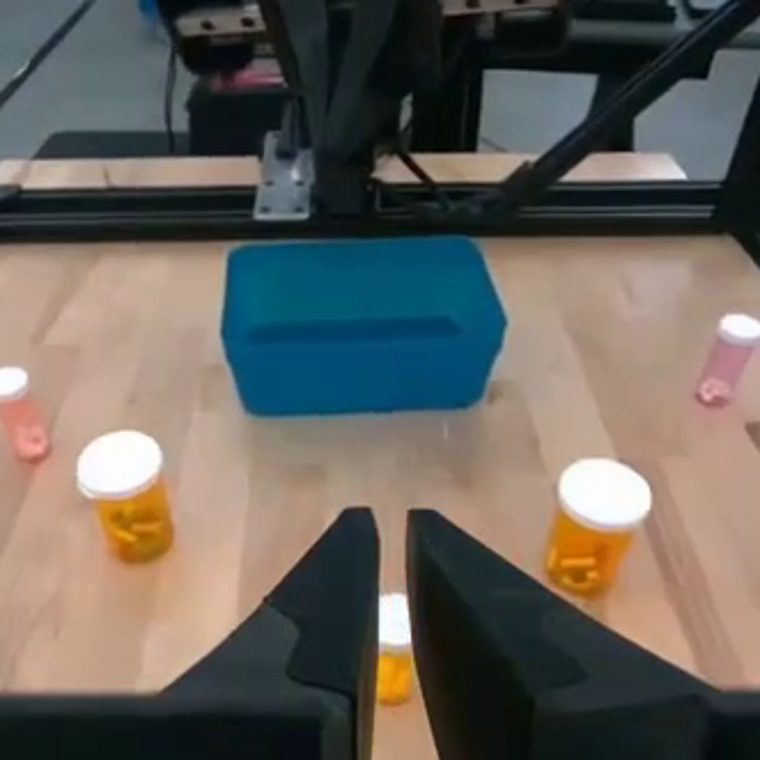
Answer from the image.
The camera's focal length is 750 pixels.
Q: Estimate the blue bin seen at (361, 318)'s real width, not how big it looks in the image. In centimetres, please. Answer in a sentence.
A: The estimated width of the blue bin seen at (361, 318) is 17.9 cm.
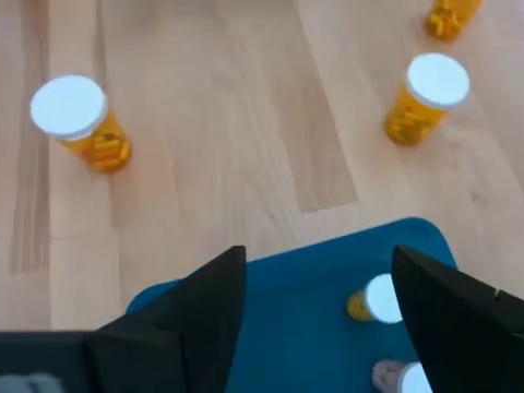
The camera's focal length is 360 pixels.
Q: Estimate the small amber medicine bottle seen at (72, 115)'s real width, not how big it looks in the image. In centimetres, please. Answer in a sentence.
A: The estimated width of the small amber medicine bottle seen at (72, 115) is 4.1 cm.
